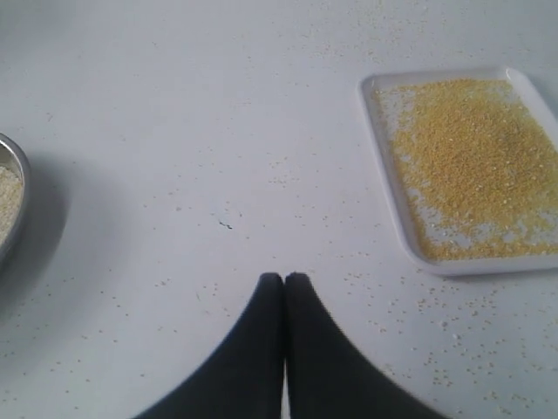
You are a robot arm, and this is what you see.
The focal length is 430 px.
how far away is point (470,140) from the camera in this shot Roughly 0.427 m.
If I'm looking through this camera, how far away is point (36,229)? Roughly 0.386 m.
As seen in the photo, which lies farther from the camera: point (440,100) or point (135,380)? Point (440,100).
depth from camera for point (52,262) Roughly 0.364 m.
In the actual world, point (36,229) is how far from point (440,100)? Roughly 0.425 m.
Is point (431,185) in front of point (102,388), as seen from the camera? No.
